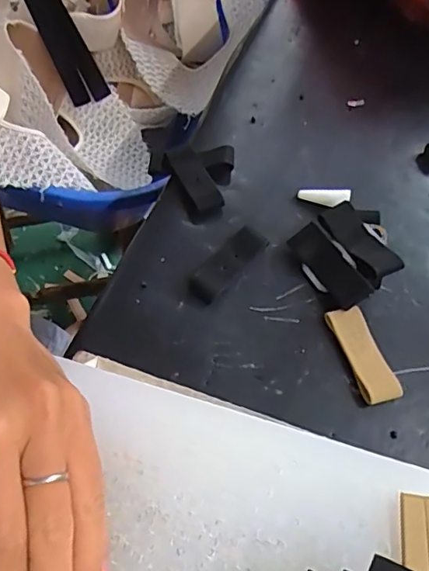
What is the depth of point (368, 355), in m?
0.31
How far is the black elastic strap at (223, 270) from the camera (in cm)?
33.9
